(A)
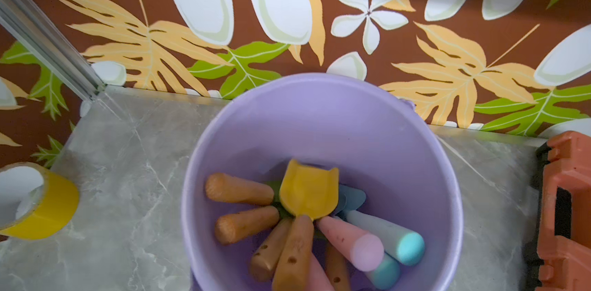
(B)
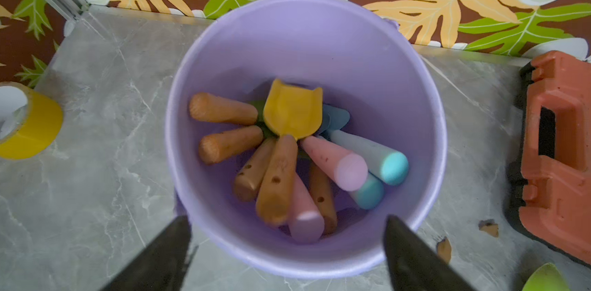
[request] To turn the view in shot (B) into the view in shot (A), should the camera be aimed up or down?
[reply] up
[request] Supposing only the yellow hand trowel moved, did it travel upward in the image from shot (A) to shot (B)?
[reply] yes
